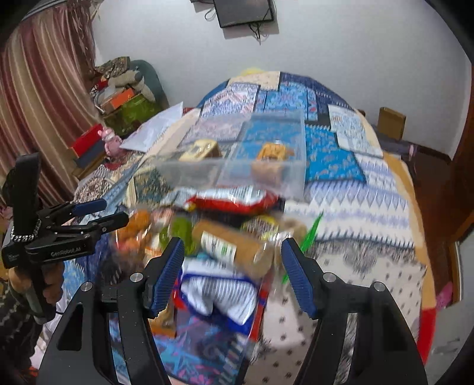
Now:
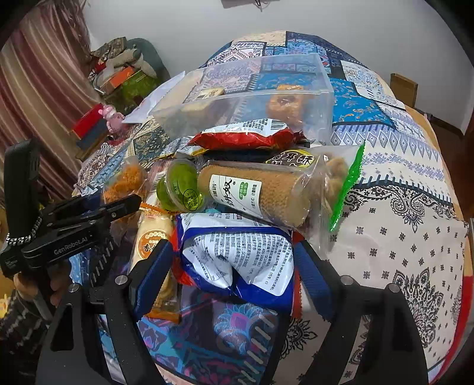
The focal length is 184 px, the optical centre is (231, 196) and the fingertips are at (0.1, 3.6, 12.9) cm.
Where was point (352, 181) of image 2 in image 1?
[314, 238]
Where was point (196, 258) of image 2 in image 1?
[189, 292]
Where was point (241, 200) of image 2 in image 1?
[223, 256]
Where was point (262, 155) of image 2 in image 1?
[242, 215]
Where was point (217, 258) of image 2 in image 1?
[203, 295]
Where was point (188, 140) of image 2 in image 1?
[185, 197]
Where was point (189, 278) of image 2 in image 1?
[184, 305]
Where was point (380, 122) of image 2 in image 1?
[351, 178]
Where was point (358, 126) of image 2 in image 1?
[330, 184]
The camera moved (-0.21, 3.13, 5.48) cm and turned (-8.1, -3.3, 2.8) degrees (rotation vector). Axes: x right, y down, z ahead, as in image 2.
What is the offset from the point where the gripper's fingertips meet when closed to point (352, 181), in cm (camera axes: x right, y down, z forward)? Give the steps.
In image 1: (314, 238)
Lens distortion: too large to triangulate
Depth by eye ≈ 11.3 cm
Right of the camera ≈ 8.9 cm
Down from the camera ≈ -1.1 cm
Offset = (right, down, depth) - fingertips = (8.9, -1.1, 11.3) - (0.1, 3.6, 12.9) = (8.8, -4.7, -1.6) cm
Between the fingers? no
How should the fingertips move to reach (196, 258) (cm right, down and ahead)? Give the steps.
In image 1: (189, 292)
Lens distortion: too large to triangulate
Depth by eye ≈ 11.1 cm
Right of the camera ≈ -2.2 cm
Down from the camera ≈ 3.9 cm
Offset = (right, down, depth) - fingertips = (-2.2, 3.9, 11.1) - (0.1, 3.6, 12.9) = (-2.3, 0.3, -1.8) cm
Between the fingers? maybe
